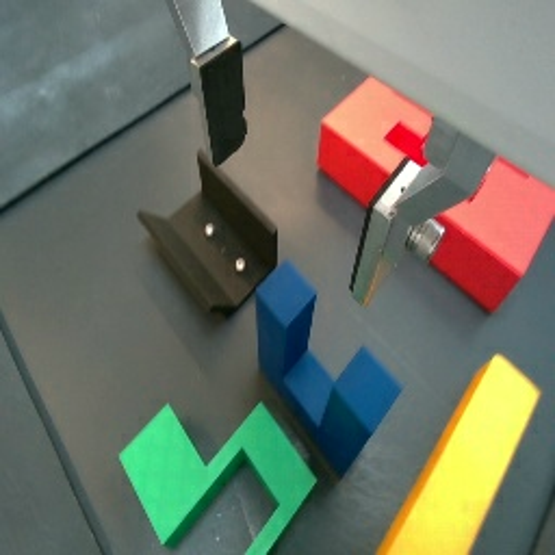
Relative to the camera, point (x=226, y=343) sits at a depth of 324mm.
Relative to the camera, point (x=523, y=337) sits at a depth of 326mm.
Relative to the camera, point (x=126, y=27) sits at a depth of 454mm.
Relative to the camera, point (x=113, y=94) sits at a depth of 449mm.
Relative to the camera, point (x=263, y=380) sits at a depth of 308mm.
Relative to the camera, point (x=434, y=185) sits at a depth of 93mm.
